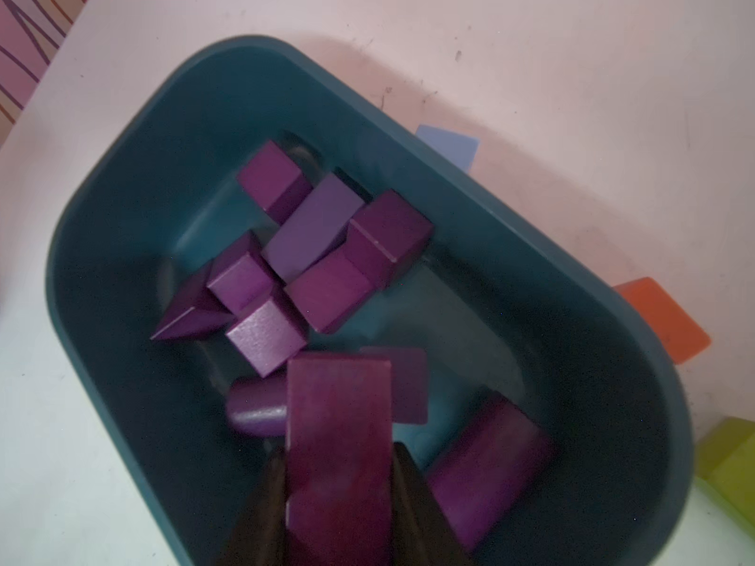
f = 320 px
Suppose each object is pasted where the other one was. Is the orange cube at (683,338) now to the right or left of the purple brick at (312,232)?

left

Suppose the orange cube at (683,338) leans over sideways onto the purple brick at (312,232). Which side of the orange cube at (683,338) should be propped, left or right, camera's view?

left

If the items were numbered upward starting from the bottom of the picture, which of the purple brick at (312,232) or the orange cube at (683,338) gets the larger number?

the purple brick

